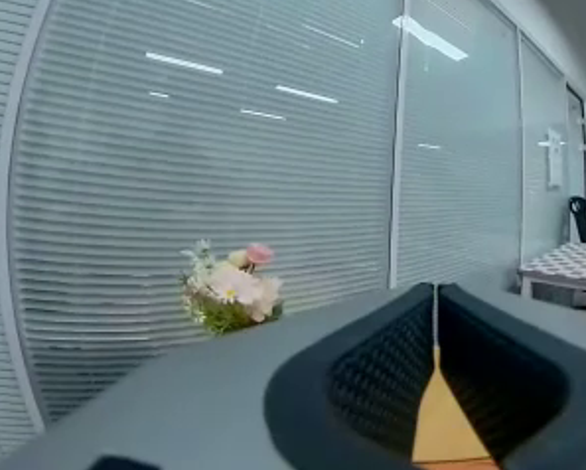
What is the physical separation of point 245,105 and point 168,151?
0.227 metres

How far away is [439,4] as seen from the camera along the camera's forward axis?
3.158ft

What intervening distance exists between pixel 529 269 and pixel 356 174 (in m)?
1.232

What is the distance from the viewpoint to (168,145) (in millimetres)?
745

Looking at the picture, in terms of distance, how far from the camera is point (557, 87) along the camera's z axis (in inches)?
63.88

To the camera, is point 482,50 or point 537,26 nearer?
point 482,50

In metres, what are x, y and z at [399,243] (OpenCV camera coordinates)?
(0.377, 0.044, 1.068)

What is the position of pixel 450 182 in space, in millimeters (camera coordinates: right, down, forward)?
(659, -202, 1142)

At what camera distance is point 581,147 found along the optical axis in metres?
2.070

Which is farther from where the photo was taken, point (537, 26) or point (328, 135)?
point (537, 26)

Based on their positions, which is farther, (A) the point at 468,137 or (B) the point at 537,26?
(B) the point at 537,26

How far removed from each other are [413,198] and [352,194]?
0.278 meters

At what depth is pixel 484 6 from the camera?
1090mm

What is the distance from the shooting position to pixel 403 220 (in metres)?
1.058

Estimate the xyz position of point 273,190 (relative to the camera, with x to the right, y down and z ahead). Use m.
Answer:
(-0.057, -0.120, 0.867)

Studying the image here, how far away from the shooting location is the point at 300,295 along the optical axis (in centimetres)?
95.3

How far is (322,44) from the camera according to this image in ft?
2.698

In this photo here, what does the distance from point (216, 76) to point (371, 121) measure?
51.4 centimetres

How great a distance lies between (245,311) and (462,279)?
1.176 metres

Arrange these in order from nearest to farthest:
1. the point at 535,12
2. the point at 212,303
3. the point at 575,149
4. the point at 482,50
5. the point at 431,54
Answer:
the point at 212,303
the point at 431,54
the point at 482,50
the point at 535,12
the point at 575,149

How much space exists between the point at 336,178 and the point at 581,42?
3.757 meters

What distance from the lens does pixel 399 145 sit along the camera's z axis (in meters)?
0.994

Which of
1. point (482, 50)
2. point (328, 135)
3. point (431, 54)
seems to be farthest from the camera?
point (482, 50)
